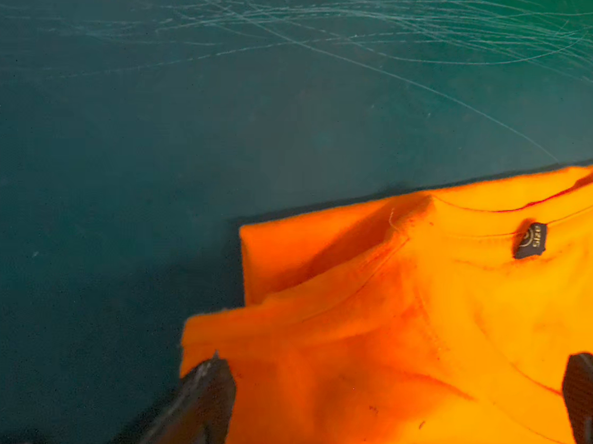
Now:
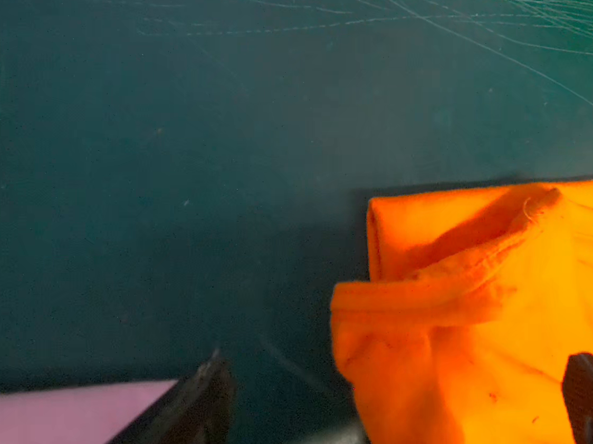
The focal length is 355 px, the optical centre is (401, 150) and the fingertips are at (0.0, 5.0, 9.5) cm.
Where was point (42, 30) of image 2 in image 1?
out of view
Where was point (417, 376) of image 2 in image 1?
[284, 400]
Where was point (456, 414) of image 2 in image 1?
[333, 433]
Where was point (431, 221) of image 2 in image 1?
[304, 242]
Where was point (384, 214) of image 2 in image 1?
[252, 241]
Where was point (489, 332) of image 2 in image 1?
[362, 344]
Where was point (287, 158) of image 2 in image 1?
[154, 195]
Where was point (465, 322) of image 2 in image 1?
[331, 339]
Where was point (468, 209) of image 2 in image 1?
[344, 225]
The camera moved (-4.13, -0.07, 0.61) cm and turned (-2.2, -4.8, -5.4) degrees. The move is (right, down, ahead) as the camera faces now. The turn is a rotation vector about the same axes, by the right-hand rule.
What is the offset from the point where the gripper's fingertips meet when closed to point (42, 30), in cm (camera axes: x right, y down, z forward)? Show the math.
Same point in image 1: out of view, so can't triangulate
Depth by eye ≈ 12.9 cm
Right of the camera ≈ -13.1 cm
Down from the camera ≈ -4.2 cm
Offset = (right, down, depth) - fingertips = (-13.1, -4.2, 12.9) - (0.0, 5.0, 9.5) = (-13.1, -9.2, 3.4) cm
Would the fingertips close on that exact spot? no
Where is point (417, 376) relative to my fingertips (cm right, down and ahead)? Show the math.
Same point in image 1: (284, 400)
Lens distortion: small
With the camera's turn undone = (284, 400) rotated by (2.2, 4.8, 5.4) degrees = (298, 364)
Shift in x = 298 - 417 = -119 px
Pixels from centre = 298 - 401 = -103 px
Depth = (focal length × move right - pixels from centre × move ahead) / shift = (355 × (-4.13) - (-103) × 0.61) / (-119) = (-1466.15 - (-62.83)) / (-119) = -1403.32 / (-119) = 11.8 cm
Right of the camera ≈ 0.5 cm
Down from the camera ≈ 7.0 cm
Offset = (right, down, depth) - fingertips = (0.5, 7.0, 11.8) - (0.0, 5.0, 9.5) = (0.5, 2.0, 2.3) cm
Would the fingertips close on that exact spot? no
